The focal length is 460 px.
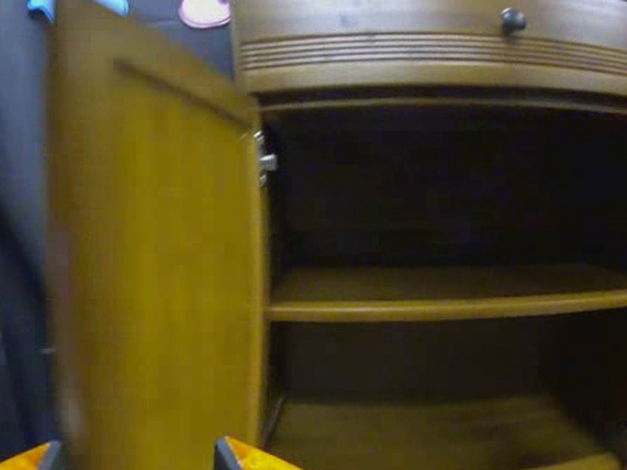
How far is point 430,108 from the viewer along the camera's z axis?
39.5cm

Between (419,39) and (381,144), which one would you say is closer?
(419,39)

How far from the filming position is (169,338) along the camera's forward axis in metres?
0.220

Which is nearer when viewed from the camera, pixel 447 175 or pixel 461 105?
pixel 461 105

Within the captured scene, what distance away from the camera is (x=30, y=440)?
2.392 ft

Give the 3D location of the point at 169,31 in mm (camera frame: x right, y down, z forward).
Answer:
(-253, -466, 774)

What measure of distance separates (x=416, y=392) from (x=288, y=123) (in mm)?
609

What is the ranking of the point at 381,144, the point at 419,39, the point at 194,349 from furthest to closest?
the point at 381,144 → the point at 419,39 → the point at 194,349

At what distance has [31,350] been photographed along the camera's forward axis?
745 millimetres

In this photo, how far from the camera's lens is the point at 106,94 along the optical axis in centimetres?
16.1

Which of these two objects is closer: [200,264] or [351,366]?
[200,264]

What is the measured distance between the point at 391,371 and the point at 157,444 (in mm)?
647

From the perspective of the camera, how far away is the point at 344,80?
36.4cm

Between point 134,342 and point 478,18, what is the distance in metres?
0.413

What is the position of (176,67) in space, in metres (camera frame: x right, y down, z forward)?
(-0.071, -0.108, 0.228)

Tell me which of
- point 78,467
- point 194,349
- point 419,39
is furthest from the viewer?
point 419,39

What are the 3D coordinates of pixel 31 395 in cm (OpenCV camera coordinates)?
(-56.4, 39.4, 74.1)

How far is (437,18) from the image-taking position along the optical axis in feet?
1.175

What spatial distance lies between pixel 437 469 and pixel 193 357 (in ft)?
1.402

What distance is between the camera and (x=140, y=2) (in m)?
0.770

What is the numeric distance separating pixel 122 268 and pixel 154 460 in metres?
0.124

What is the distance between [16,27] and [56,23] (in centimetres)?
89.4

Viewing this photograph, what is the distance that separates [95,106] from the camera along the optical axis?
0.504 feet
